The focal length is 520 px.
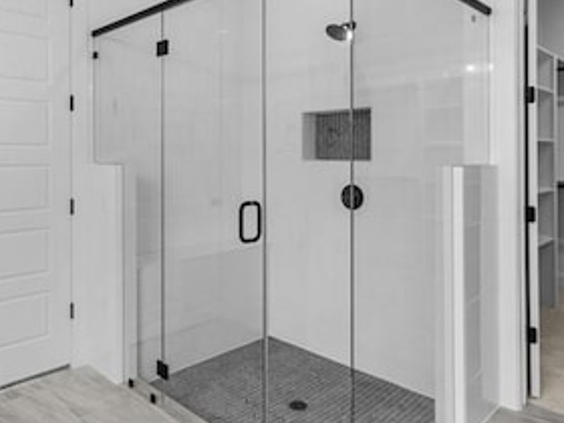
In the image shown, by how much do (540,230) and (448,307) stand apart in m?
2.79

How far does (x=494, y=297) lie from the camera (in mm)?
2730

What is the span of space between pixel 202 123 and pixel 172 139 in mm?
210

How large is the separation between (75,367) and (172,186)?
1266 mm

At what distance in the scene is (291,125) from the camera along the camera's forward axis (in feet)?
7.59

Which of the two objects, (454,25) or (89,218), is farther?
(89,218)

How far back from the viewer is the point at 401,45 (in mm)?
2230

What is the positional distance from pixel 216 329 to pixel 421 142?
137 cm

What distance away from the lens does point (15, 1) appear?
2607 mm

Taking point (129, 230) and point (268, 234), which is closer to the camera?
point (268, 234)

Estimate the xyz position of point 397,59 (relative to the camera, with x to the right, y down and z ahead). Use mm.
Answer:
(488, -663, 2217)

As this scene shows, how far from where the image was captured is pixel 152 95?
8.97 feet

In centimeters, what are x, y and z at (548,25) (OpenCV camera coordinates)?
(253, -181, 503)

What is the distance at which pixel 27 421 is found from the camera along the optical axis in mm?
2478

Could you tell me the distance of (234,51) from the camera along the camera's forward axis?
2434 mm

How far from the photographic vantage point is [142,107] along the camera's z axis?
2.78 m

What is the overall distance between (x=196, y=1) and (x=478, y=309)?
80.3 inches

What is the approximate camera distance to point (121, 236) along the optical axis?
2873 millimetres

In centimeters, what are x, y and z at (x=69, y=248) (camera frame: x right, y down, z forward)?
(-126, 21, 298)

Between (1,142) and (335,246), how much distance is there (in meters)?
1.83
